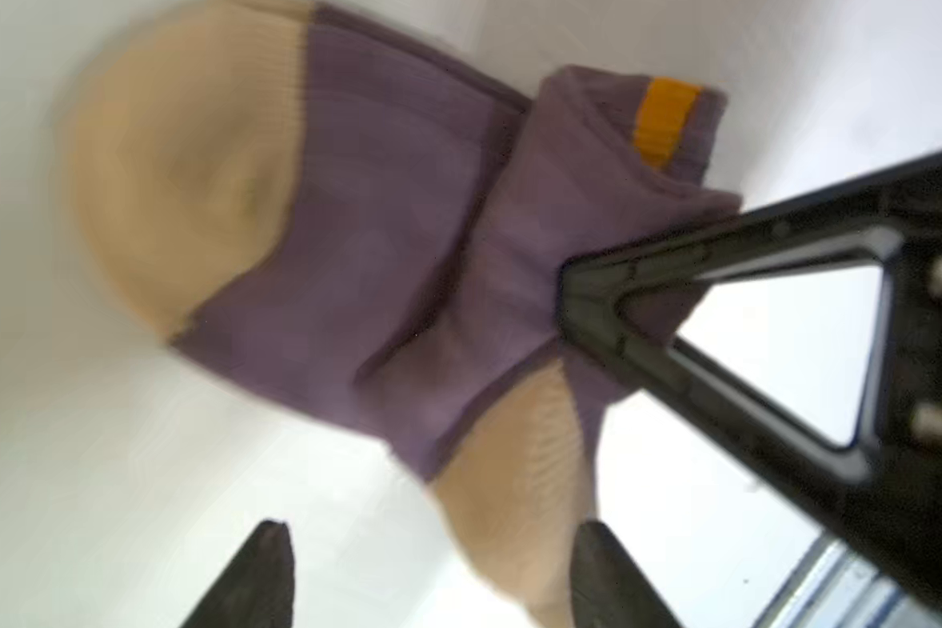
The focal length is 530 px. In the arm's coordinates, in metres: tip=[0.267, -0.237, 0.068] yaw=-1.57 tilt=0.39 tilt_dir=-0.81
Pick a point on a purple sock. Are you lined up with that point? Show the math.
Purple sock: pixel (373, 266)
Going straight down, the gripper lands at: (383, 436)
Error right in the image ≈ 0.000 m
Error up in the image ≈ 0.038 m
Image right, in the arm's axes = (cos(yaw), sin(yaw)) = (cos(-1.57), sin(-1.57)) = (0.001, -1.000)
Image up, in the arm's axes = (-sin(yaw), cos(yaw)) = (1.000, 0.001)
Move = error right × image right + error up × image up = 0.000 × (0.001, -1.000) + 0.038 × (1.000, 0.001) = (0.038, 0.000) m
New position = tip + move = (0.267, -0.237) + (0.038, 0.000) = (0.305, -0.237) m
Distance to move = √(0.038² + 0.000²) = 0.038 m
Lined up (within 0.02 m)? 0.038 ≥ 0.02, so no
